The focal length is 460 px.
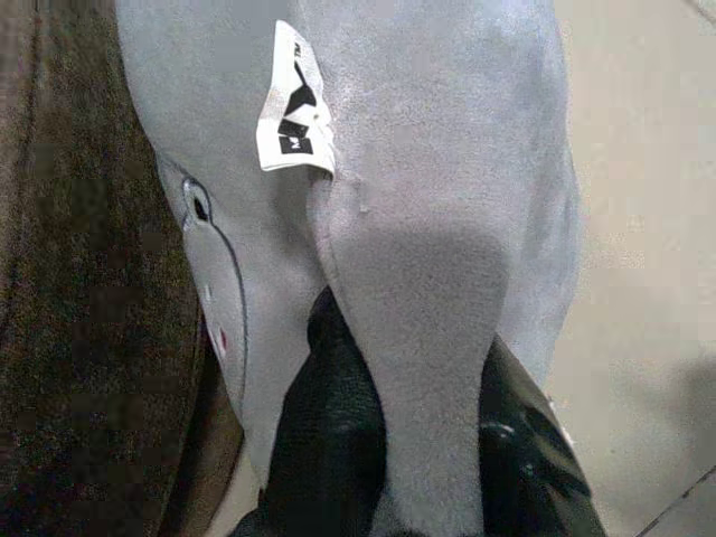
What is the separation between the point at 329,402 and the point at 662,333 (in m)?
0.474

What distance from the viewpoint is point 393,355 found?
0.206 feet

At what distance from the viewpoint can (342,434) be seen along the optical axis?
0.060m

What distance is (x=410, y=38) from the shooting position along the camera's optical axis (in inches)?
3.30

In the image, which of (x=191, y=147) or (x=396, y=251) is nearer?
(x=396, y=251)

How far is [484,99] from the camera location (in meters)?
0.084

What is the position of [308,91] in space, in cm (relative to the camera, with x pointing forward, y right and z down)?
(8.2, -1.0, -3.2)

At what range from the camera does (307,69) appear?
0.083 meters

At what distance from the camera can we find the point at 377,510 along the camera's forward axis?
62 mm

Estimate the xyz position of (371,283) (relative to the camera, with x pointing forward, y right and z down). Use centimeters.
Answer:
(6.7, 0.1, 0.2)

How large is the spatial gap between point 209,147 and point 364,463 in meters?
0.094

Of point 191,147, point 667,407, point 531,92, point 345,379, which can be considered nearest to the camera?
point 345,379

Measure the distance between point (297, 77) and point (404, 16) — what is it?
0.023 m

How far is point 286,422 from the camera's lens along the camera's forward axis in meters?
0.064

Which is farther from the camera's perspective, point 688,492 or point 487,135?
point 688,492

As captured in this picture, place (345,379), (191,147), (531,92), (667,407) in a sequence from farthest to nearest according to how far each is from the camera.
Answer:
(667,407)
(191,147)
(531,92)
(345,379)

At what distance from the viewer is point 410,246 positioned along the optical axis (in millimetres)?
69

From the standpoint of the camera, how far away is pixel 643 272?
17.56 inches

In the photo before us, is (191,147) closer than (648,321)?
Yes

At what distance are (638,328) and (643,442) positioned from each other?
103 mm

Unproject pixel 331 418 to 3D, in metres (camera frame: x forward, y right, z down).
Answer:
(0.060, -0.004, 0.020)

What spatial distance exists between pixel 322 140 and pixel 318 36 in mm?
22

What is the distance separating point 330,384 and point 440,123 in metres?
0.048
